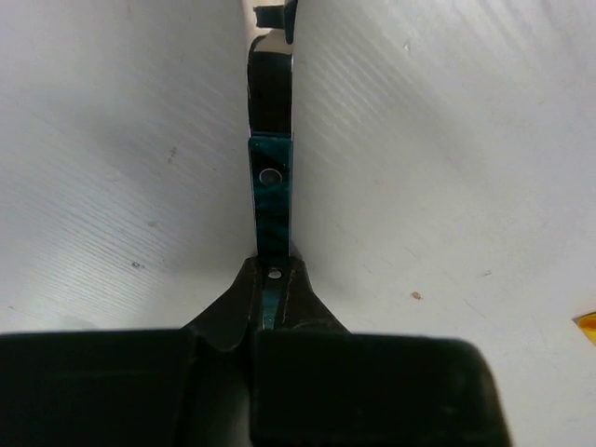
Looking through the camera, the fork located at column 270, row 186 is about 113 millimeters away.
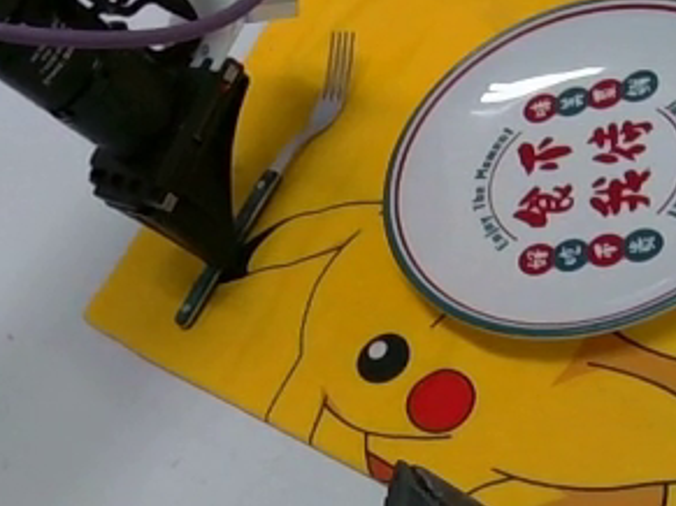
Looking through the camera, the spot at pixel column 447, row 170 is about 539 millimeters away.
